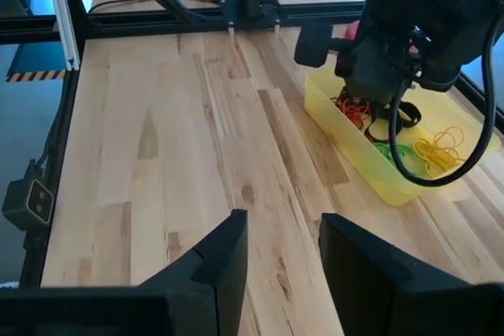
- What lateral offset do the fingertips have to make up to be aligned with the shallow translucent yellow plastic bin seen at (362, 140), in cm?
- About 13.0 centimeters to the right.
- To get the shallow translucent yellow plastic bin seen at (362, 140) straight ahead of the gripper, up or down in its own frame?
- Move down.
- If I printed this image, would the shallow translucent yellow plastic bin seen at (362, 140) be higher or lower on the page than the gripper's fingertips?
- In the image, the shallow translucent yellow plastic bin seen at (362, 140) appears higher than the gripper's fingertips.
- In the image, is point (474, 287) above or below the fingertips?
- In the image, point (474, 287) is below the fingertips.
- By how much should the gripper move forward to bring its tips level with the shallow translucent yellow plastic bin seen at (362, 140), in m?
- 0.307 meters ahead.
